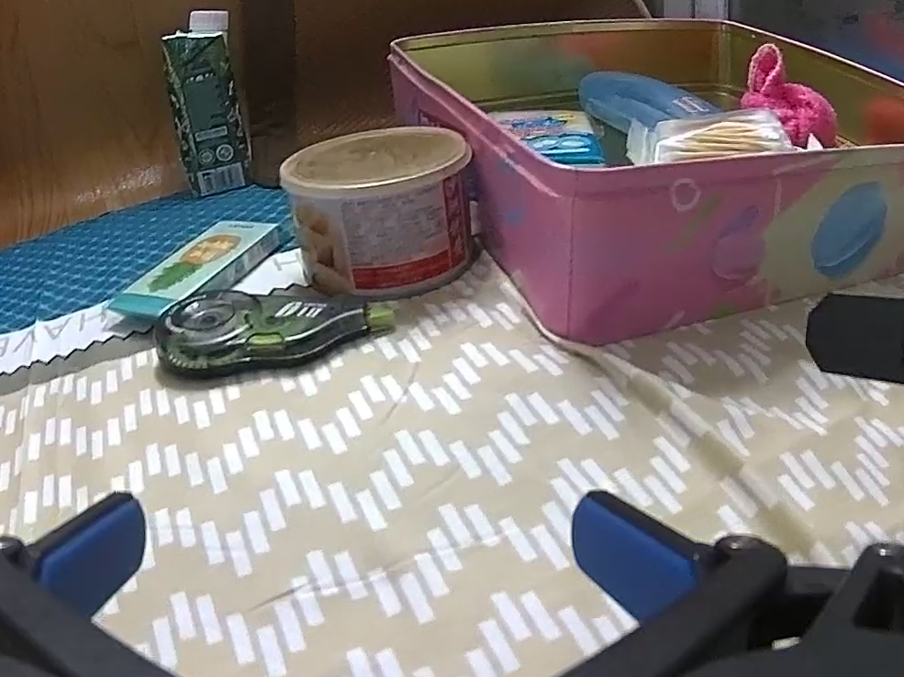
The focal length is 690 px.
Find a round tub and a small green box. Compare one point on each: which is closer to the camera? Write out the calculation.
Round tub: pixel (377, 207), depth ≈ 27.5 cm
Small green box: pixel (205, 267), depth ≈ 32.1 cm
Comparison: 27.5 < 32.1
Answer: round tub
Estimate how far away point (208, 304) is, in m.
0.284
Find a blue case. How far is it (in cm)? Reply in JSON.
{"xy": [654, 97], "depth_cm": 40.5}
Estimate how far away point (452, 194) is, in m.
0.286
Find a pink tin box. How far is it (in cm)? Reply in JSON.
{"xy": [763, 250], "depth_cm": 23.9}
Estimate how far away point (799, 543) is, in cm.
16.0
